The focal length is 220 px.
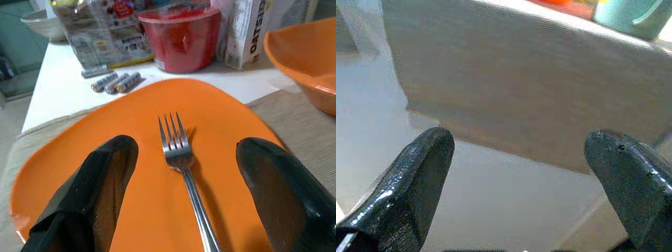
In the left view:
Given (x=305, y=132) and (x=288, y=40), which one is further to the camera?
(x=288, y=40)

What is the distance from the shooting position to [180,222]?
0.477 ft

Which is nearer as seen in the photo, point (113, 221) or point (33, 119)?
point (113, 221)

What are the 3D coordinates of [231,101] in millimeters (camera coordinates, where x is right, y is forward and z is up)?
(69, 232, 27)

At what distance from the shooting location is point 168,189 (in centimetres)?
16.8

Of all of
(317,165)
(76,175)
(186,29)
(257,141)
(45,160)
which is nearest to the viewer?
(76,175)

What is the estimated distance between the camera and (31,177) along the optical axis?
199 millimetres

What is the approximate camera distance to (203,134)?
20.6cm

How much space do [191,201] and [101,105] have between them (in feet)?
0.66

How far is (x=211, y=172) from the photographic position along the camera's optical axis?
0.17 metres

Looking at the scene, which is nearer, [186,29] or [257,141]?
[257,141]

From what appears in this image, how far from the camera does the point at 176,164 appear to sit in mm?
181

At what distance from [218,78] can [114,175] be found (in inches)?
10.43

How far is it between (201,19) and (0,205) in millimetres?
289

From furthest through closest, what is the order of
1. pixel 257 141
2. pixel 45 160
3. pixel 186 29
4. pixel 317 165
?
1. pixel 186 29
2. pixel 45 160
3. pixel 317 165
4. pixel 257 141

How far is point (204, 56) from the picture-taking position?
0.32 m

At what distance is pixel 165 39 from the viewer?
299 mm

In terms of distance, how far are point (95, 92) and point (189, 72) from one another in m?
0.15

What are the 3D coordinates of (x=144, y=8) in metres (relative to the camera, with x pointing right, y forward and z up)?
(-0.035, 0.318, 0.176)

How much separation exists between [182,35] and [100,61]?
15.5 centimetres

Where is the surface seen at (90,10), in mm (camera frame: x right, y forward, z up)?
(-111, 309, 167)

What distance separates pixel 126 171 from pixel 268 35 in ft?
0.79

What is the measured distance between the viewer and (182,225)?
0.470ft
